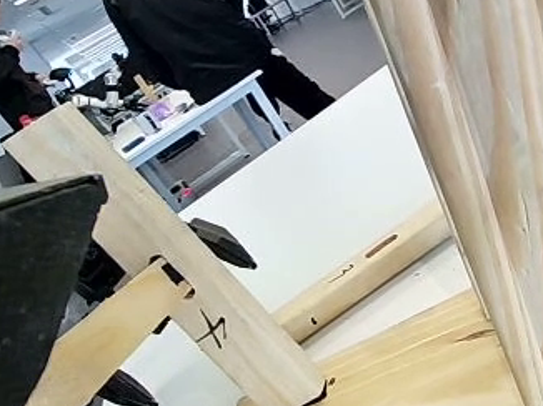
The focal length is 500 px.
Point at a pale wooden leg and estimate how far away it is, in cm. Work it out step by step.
Location: (139, 230)
Endpoints: (35, 123), (308, 402)
Span in the image = sqrt((308 - 35)^2 + (402 - 123)^2) = 390 px
Real span: about 22.0 cm
Depth = focal length * real span / span in the image = 500 * 22.0 / 390 = 28.2 cm
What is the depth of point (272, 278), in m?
0.51
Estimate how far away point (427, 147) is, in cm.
13.4
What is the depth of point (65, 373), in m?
0.23
